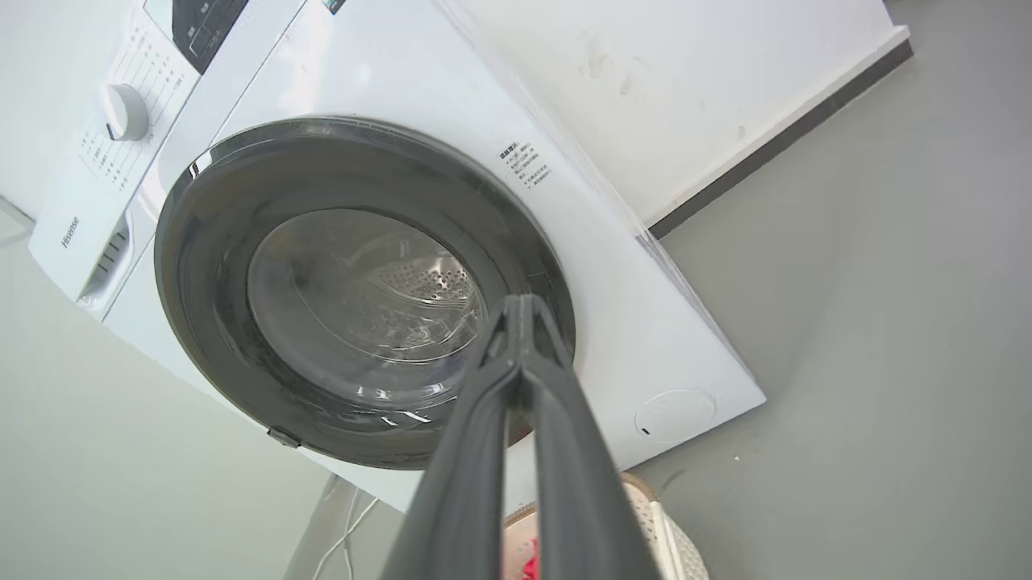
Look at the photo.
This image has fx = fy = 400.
Operator: Would a 2 centimeters slot accommodate the white dial widthwise? Yes or no?
Robot: No.
Operator: Checking: how far is the white dial from my camera right now? Use cm.
Robot: 38.0 centimeters.
